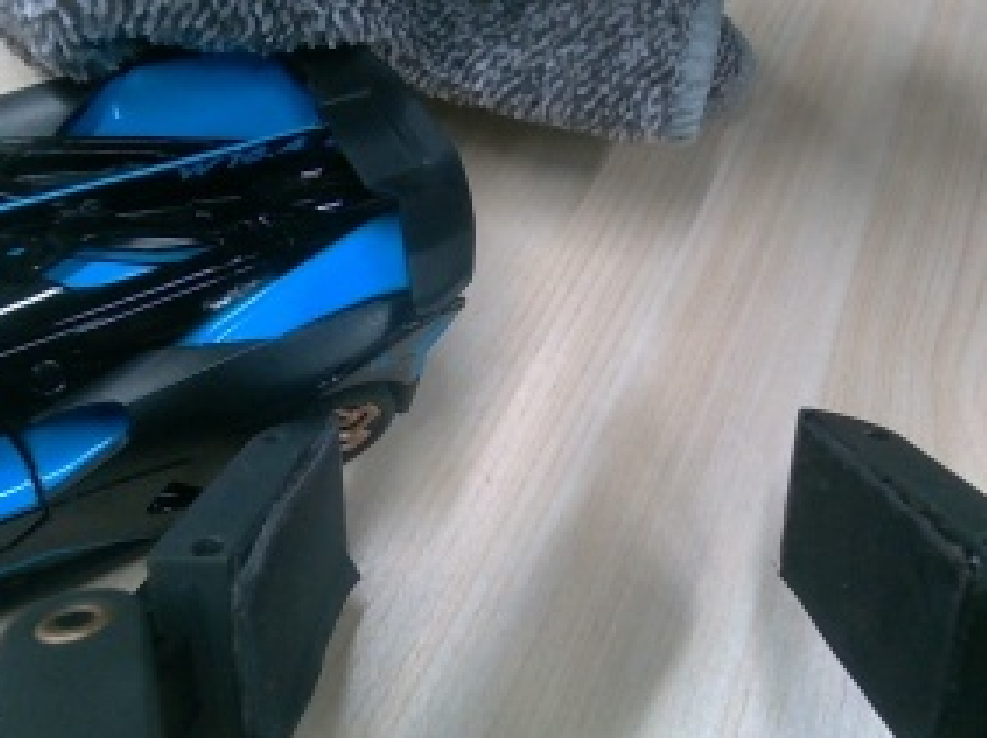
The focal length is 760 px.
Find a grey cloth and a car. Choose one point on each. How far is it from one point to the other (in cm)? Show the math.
Grey cloth: pixel (614, 68), depth ≈ 13.1 cm
Car: pixel (145, 264), depth ≈ 9.3 cm
Difference across the image ≈ 7.6 cm
Depth difference = 13.1 - 9.3 = 3.8 cm
Straight-line distance = √(difference across the image² + depth difference²) = √(7.6² + 3.8²) = 8.5 cm
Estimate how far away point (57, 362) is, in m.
0.09
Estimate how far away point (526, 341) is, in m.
0.14
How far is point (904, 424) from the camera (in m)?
0.14
